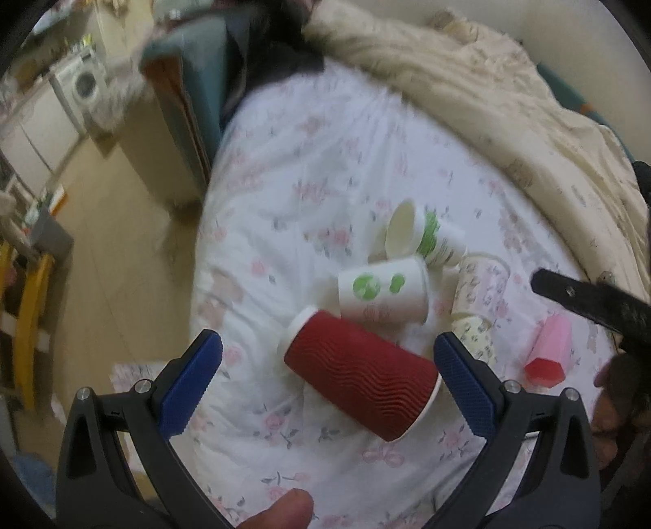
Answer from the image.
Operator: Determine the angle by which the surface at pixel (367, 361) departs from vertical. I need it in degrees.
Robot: 71
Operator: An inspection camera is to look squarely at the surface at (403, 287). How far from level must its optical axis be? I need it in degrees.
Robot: 69
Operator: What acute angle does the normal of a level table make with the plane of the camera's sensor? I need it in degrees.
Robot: 65
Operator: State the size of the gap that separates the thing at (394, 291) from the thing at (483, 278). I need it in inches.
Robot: 1.9
